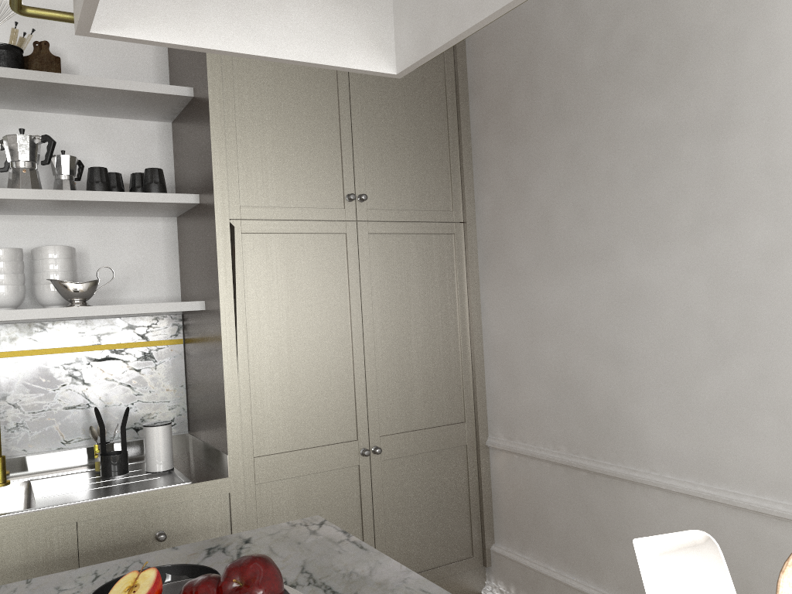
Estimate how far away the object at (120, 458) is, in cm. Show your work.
Edges: (96, 443), (171, 443)
Actual span: about 25.7 cm
Span in pixels = 171 - 96 = 75 px
Focal length: about 690 px
Distance = focal length * actual span / span in pixels = 690 * 25.7 / 75 = 236.4 cm
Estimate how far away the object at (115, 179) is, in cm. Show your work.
Edges: (87, 178), (165, 180)
Actual span: about 27.5 cm
Span in pixels = sqrt((165 - 87)^2 + (180 - 178)^2) = 78 px
Distance = focal length * actual span / span in pixels = 690 * 27.5 / 78 = 243.3 cm
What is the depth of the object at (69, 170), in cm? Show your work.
Edges: (63, 150), (63, 189)
Actual span: about 13.3 cm
Span in pixels = 189 - 150 = 39 px
Distance = focal length * actual span / span in pixels = 690 * 13.3 / 39 = 235.3 cm
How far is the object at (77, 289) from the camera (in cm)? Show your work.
Edges: (53, 286), (114, 272)
Actual span: about 20.6 cm
Span in pixels = sqrt((114 - 53)^2 + (286 - 272)^2) = 63 px
Distance = focal length * actual span / span in pixels = 690 * 20.6 / 63 = 225.6 cm
